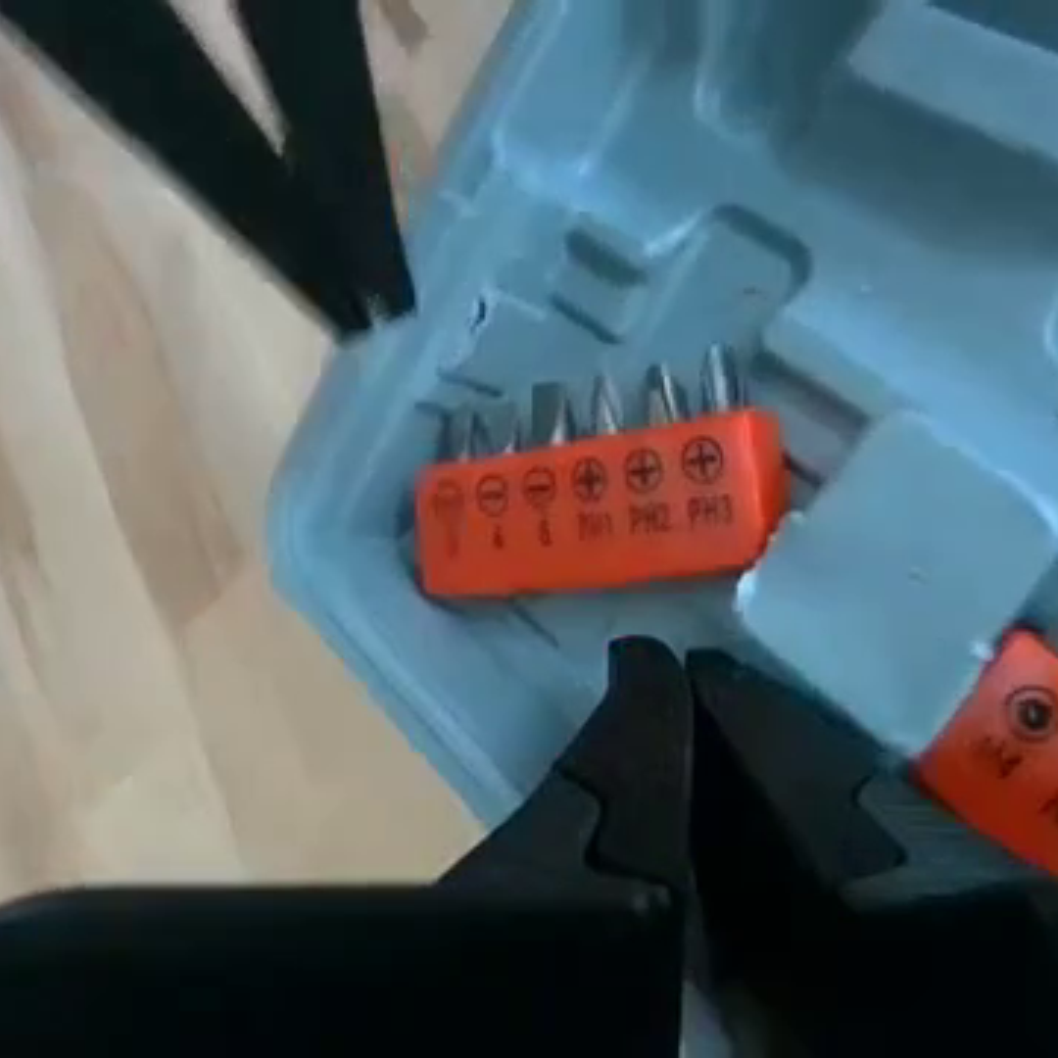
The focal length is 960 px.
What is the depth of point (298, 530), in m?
0.128
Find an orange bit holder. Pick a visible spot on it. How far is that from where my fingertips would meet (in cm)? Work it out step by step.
Where the fingertips would meet: pixel (696, 695), depth ≈ 10.9 cm
Orange bit holder: pixel (645, 504), depth ≈ 10.8 cm
Ahead = object depth − fingertip depth = 10.8 − 10.9 = -0.1 cm
Right of the fingertips ≈ -0.6 cm
Down from the fingertips ≈ -2.2 cm
Total distance = √(ahead² + right² + down²) = √((-0.1)² + (-0.6)² + (-2.2)²) = 2.3 cm
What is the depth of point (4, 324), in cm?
22.3
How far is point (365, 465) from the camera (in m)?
0.129
